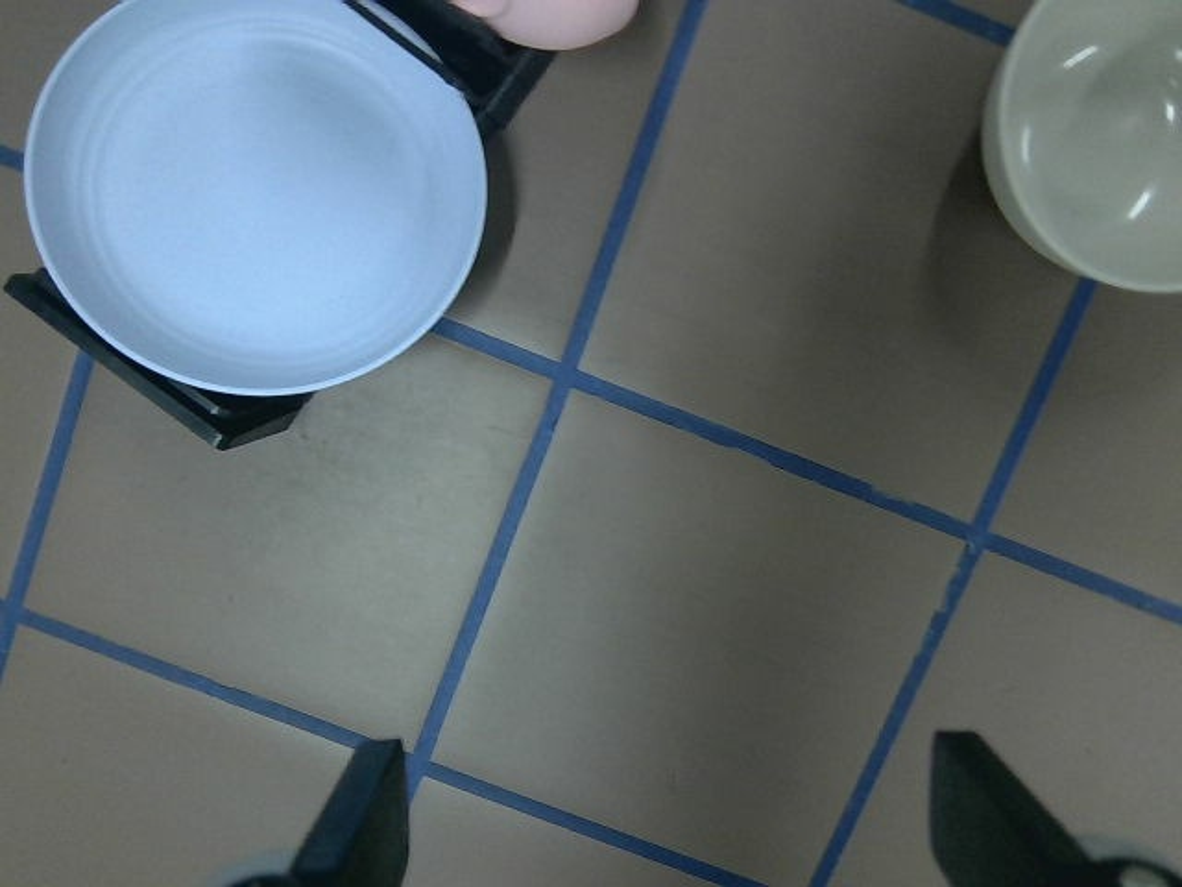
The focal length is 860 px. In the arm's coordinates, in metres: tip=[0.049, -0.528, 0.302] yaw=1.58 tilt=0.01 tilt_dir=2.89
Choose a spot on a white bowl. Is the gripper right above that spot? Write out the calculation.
White bowl: pixel (255, 183)
Going straight down, the gripper lands at: (621, 495)
Error right in the image ≈ -0.177 m
Error up in the image ≈ 0.165 m
Image right, in the arm's axes = (cos(yaw), sin(yaw)) = (cos(1.58), sin(1.58)) = (-0.009, 1.000)
Image up, in the arm's axes = (-sin(yaw), cos(yaw)) = (-1.000, -0.009)
Move = error right × image right + error up × image up = -0.177 × (-0.009, 1.000) + 0.165 × (-1.000, -0.009) = (-0.163, -0.178) m
New position = tip + move = (0.049, -0.528) + (-0.163, -0.178) = (-0.114, -0.706) m
Distance to move = √((-0.163)² + (-0.178)²) = 0.241 m
Lined up (within 0.02 m)? 0.241 ≥ 0.02, so no
